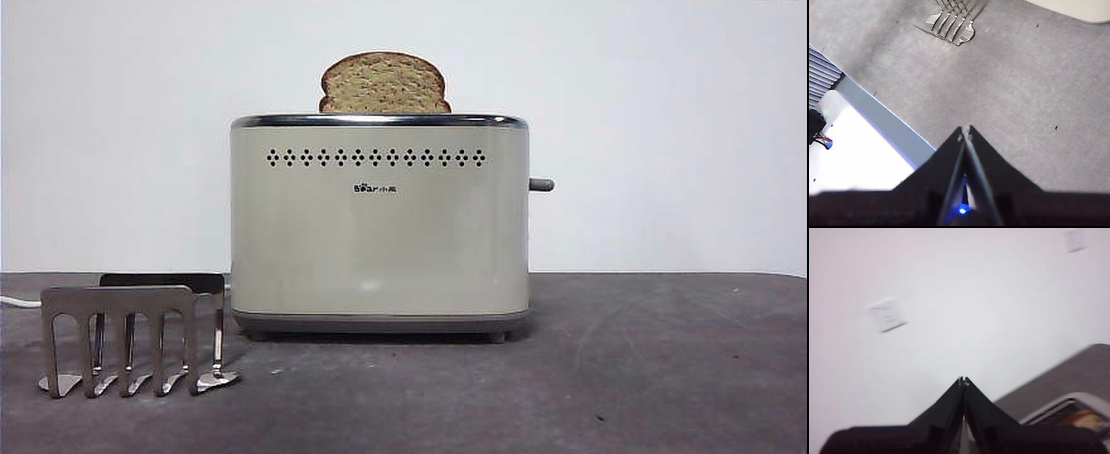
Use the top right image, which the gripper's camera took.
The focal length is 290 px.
Would you say the rack at pixel column 949, row 18 is less than 22 cm from the gripper's fingertips?
A. Yes
B. No
B

